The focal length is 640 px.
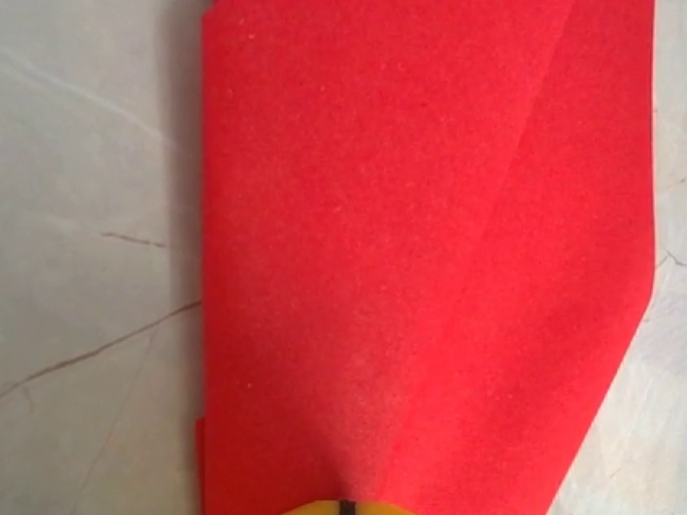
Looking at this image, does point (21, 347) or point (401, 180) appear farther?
point (401, 180)

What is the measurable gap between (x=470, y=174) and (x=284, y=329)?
38 mm

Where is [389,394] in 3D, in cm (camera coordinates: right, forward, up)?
(0.7, 9.1, -2.0)

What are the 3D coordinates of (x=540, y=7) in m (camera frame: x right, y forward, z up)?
(0.030, 0.099, 0.038)

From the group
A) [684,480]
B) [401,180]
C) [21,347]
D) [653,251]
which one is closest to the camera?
[21,347]

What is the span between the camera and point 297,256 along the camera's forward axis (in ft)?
0.253

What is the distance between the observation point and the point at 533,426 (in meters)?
0.120

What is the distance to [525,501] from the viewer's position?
12.4 centimetres

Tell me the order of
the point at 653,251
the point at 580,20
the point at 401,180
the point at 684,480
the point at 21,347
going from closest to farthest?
the point at 21,347, the point at 401,180, the point at 580,20, the point at 653,251, the point at 684,480

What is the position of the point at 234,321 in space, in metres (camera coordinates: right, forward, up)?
(-0.013, 0.074, -0.008)

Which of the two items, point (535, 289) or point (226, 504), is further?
point (535, 289)

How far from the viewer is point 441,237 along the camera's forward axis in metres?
0.093

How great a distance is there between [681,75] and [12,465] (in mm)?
143

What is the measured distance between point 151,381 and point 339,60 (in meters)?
0.043

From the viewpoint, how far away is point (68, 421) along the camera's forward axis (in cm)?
6.4

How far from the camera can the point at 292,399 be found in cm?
8.1

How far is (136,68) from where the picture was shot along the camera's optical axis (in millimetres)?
63

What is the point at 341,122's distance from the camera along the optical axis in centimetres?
7.8

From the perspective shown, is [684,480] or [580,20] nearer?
[580,20]

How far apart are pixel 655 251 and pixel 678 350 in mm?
37

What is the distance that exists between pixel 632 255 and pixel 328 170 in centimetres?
8.3

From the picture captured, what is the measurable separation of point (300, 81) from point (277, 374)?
35 mm

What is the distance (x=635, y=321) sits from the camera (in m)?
0.136
